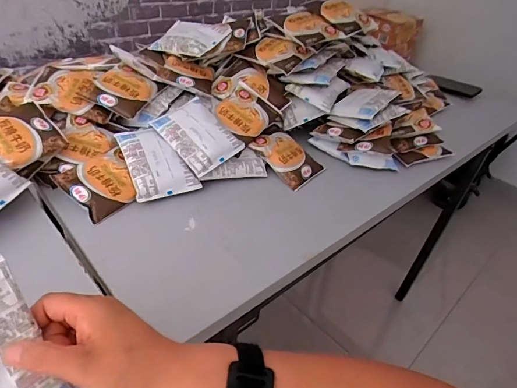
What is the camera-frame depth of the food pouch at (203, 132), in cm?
61.7
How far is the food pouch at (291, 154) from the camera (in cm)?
67.8
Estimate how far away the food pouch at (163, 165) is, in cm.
59.1
